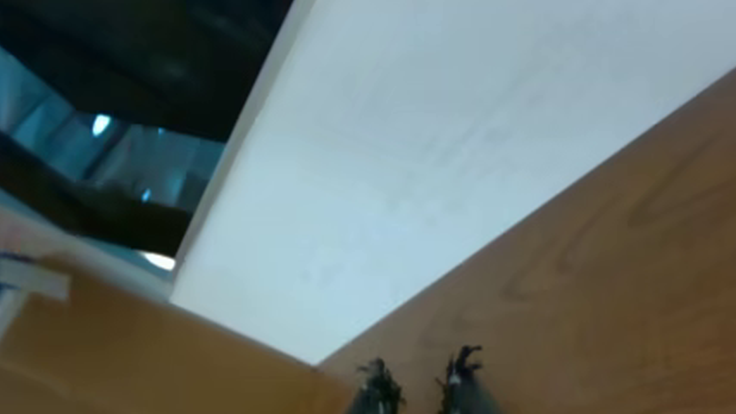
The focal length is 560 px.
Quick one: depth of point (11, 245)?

around 1.129 m

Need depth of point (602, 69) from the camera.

around 0.526 m

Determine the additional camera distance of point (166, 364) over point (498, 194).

around 0.460 m

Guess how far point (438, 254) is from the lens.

around 0.814 m

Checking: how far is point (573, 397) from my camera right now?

around 0.476 m

